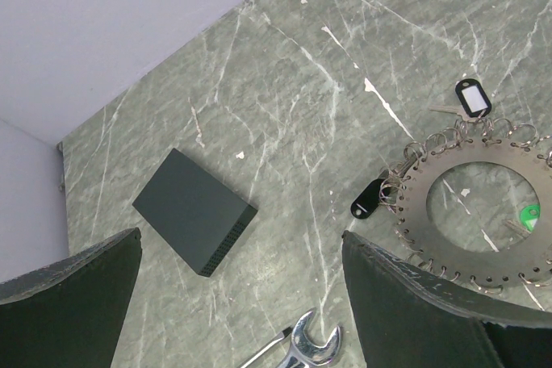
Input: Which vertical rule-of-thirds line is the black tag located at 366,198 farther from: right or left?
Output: left
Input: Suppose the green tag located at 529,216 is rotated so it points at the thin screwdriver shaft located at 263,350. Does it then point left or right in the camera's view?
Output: left
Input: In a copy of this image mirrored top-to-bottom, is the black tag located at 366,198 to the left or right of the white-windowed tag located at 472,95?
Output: left
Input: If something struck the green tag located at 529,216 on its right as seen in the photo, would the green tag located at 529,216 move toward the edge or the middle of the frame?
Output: the middle
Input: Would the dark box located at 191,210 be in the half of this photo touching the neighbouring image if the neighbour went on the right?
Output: no
